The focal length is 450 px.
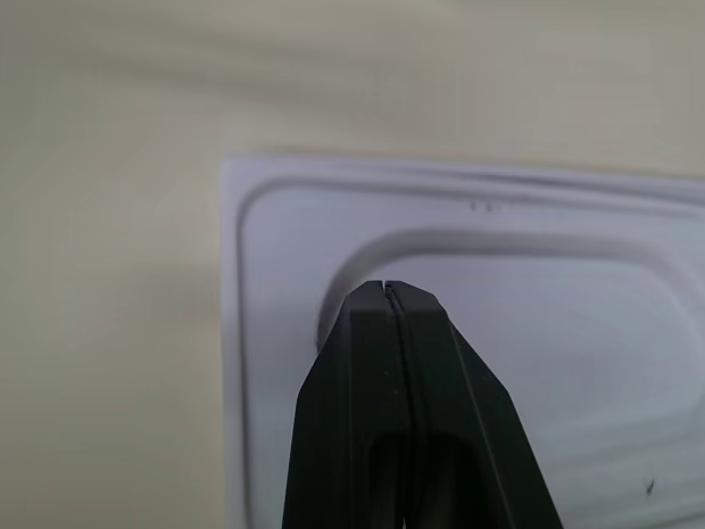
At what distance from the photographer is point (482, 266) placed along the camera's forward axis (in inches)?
4.83

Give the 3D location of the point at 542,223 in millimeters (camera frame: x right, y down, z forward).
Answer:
(55, -12, 131)

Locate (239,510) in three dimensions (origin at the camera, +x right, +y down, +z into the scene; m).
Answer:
(-0.022, 0.047, 0.084)

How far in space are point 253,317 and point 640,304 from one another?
115mm

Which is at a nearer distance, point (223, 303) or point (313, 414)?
point (313, 414)

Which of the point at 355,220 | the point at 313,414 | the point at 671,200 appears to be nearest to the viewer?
the point at 313,414

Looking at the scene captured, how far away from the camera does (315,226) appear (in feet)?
0.360

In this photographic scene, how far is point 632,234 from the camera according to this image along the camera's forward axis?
140 mm

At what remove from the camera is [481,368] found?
0.068 metres

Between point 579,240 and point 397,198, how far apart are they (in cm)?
5.8

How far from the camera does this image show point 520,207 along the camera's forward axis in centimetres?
12.9

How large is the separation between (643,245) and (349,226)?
9.5cm

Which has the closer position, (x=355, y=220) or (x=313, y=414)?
(x=313, y=414)

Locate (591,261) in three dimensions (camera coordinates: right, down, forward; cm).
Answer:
(7.1, -0.1, 13.4)

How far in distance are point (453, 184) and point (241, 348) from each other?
0.071 m

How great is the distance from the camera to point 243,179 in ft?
0.359

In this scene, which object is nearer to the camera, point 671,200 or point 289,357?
point 289,357

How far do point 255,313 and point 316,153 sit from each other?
4.7 centimetres

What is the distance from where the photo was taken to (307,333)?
10.1 centimetres

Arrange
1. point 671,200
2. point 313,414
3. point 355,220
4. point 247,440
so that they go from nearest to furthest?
point 313,414
point 247,440
point 355,220
point 671,200

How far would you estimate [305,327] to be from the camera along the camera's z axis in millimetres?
101

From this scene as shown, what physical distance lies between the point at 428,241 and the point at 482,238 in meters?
0.016

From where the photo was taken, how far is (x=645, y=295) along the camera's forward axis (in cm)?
13.6
